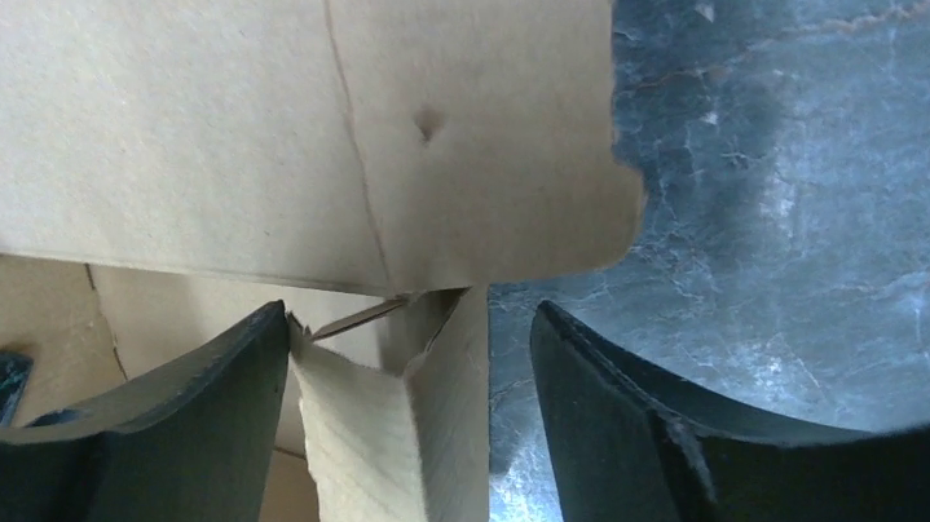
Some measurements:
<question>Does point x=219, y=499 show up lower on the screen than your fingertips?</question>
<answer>Yes.</answer>
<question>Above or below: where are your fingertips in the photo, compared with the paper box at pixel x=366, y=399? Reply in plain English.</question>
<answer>In the photo, the fingertips are above the paper box at pixel x=366, y=399.</answer>
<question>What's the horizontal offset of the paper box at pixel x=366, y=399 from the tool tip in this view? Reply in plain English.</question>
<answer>9 millimeters left or so.</answer>
